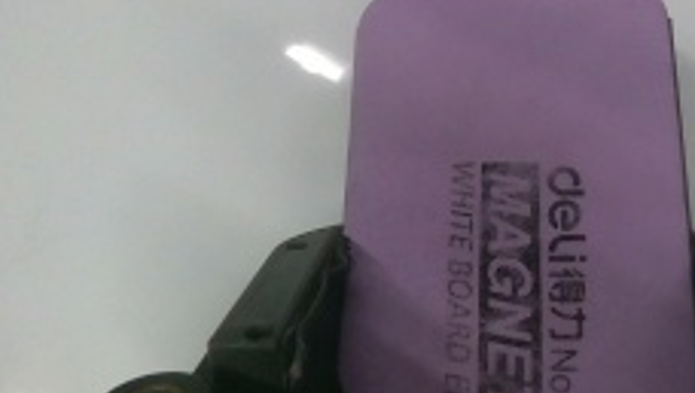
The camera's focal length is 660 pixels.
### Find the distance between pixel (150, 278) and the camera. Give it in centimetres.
13.5 centimetres

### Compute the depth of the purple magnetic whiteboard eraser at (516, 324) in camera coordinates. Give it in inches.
3.2 inches

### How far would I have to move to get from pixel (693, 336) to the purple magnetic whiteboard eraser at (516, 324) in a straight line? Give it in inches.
0.9 inches

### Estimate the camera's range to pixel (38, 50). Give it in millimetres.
161 millimetres

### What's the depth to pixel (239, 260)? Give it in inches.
5.2 inches

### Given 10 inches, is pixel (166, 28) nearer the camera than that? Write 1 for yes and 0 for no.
1

